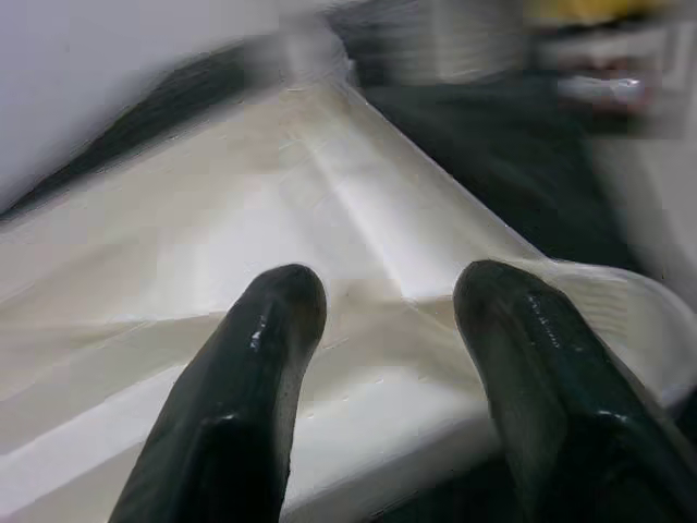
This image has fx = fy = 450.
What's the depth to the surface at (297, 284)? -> 8.5 cm
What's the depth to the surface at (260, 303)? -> 7.4 cm
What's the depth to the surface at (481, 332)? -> 8.5 cm
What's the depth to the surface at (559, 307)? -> 6.9 cm
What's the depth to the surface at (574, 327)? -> 6.6 cm
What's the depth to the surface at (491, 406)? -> 8.2 cm
